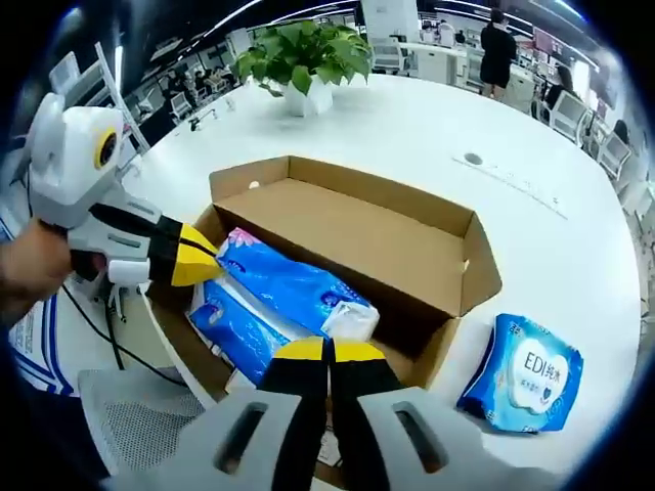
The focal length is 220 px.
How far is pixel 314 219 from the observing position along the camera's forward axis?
9.23 inches

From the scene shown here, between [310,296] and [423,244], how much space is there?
0.464 ft

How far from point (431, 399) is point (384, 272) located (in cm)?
12.1

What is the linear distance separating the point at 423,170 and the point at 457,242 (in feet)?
0.563

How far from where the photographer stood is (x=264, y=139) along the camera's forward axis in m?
0.519

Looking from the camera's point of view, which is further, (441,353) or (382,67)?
(382,67)

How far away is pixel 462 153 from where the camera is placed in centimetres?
35.5

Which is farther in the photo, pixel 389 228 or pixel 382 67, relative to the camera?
pixel 382 67

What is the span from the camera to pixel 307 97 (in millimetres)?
502

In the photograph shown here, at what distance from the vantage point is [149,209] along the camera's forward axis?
133mm

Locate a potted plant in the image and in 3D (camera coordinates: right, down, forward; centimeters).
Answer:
(307, 56), at (-5.0, -44.7, 37.6)

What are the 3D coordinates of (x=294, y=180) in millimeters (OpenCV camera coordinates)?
(-56, -102, 345)

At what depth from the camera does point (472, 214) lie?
0.728 ft

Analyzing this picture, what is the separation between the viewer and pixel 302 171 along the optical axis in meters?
0.337

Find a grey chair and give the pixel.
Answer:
[133, 409]

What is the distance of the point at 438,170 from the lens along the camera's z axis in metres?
0.336

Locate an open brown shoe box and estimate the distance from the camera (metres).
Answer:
[409,246], 0.210 metres

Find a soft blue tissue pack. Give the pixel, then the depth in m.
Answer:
(281, 292), 0.139 m

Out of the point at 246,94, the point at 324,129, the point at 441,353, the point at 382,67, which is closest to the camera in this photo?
the point at 441,353

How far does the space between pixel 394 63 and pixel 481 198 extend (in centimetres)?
315.2

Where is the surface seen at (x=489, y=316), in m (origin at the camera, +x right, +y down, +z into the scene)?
(0.190, 0.088, 0.190)
